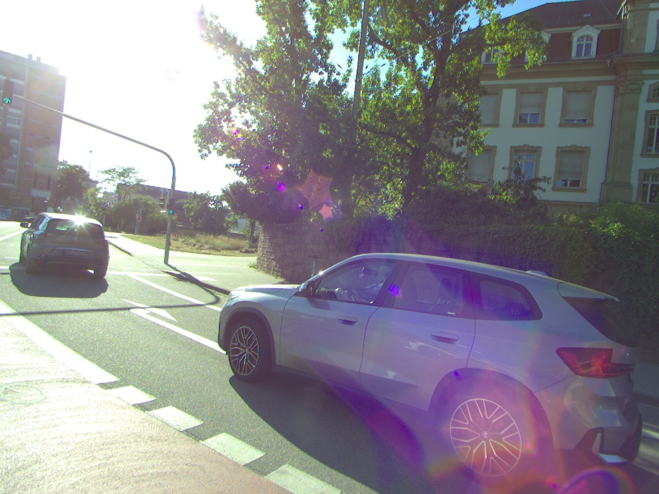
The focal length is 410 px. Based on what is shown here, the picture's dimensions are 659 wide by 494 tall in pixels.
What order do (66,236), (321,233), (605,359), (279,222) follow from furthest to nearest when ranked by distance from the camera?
(279,222) → (321,233) → (66,236) → (605,359)

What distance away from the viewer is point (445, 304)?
4.75 meters

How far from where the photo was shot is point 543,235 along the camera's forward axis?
9204 millimetres

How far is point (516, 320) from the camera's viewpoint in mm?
3033

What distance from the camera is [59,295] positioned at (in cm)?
858

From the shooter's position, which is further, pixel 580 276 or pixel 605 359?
pixel 580 276

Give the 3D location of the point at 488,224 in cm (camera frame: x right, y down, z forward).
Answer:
(422, -57, 1063)

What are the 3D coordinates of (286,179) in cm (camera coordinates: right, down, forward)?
(-180, -272, 1716)

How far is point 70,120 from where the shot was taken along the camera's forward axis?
16.5 meters

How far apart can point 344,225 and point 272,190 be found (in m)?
6.02

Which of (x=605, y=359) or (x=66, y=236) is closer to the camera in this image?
(x=605, y=359)

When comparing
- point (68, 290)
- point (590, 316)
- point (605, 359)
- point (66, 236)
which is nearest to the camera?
point (605, 359)

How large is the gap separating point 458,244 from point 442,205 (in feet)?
4.51

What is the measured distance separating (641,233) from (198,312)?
367 inches

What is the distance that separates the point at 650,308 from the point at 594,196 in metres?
22.9

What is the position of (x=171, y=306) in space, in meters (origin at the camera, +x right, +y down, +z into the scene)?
(-3.47, 1.26, 9.05)

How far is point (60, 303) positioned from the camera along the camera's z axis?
307 inches

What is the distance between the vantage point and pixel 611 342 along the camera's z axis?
2.71 metres

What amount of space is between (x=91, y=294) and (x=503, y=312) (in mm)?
8936

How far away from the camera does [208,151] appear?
600 inches

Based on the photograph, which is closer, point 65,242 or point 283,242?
point 65,242

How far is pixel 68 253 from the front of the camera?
10.9m

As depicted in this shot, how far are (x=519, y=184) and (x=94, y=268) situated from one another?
12604mm
